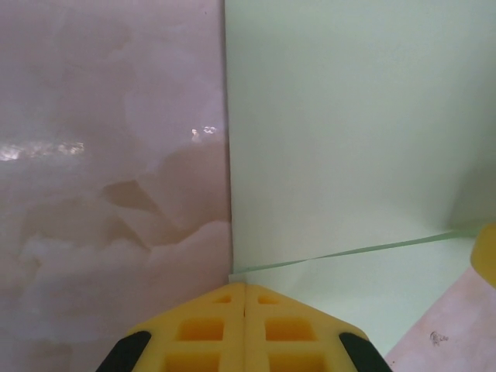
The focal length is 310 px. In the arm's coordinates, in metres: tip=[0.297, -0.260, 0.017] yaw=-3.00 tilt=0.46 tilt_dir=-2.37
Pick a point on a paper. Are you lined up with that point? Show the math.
Paper: at (362, 114)
Where the gripper would land: (241, 294)
Offset right in the picture ≈ 0.040 m
Offset up in the picture ≈ 0.057 m
Picture right, in the arm's axes = (cos(yaw), sin(yaw)) = (cos(-3.00), sin(-3.00)) = (-0.990, -0.141)
Picture up, in the arm's axes = (-sin(yaw), cos(yaw)) = (0.141, -0.990)
Move = offset right * picture right + offset up * picture up = 0.040 * (-0.990, -0.141) + 0.057 * (0.141, -0.990) = (-0.032, -0.062) m
Goal = tip + move = (0.297, -0.260) + (-0.032, -0.062) = (0.265, -0.322) m
Length of the move = sqrt((-0.032)^2 + (-0.062)^2) = 0.070 m
Lined up (within 0.02 m)? 0.070 >= 0.02, so no
